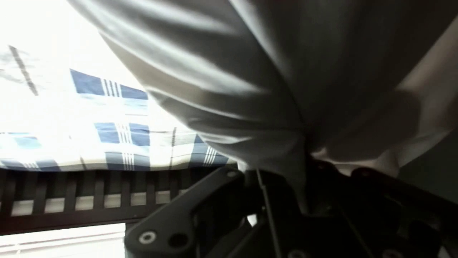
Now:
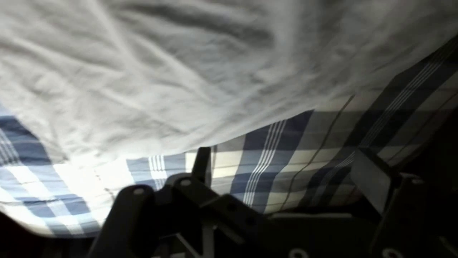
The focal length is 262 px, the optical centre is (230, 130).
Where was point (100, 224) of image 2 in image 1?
[56, 160]
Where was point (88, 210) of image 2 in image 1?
[40, 147]
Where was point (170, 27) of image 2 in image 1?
out of view
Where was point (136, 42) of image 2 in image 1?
out of view
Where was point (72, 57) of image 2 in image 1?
out of view
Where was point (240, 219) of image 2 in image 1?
on the gripper
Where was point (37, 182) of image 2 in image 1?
out of view
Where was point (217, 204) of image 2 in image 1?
on the gripper
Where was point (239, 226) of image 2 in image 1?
on the gripper
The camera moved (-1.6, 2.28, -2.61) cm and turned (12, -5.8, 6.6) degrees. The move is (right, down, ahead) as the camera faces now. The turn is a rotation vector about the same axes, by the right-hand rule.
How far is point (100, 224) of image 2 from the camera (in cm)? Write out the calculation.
In image 1: (56, 160)
Lens distortion: small
Corrected for the turn = (56, 160) rotated by (-12, 5.8, -6.6) degrees = (92, 233)
Disparity in y = 233 - 224 = 9 px, too small to triangulate
Depth ≈ 95.1 cm
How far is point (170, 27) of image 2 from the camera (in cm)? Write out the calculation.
In image 1: out of view, so can't triangulate
Depth ≈ 23.1 cm
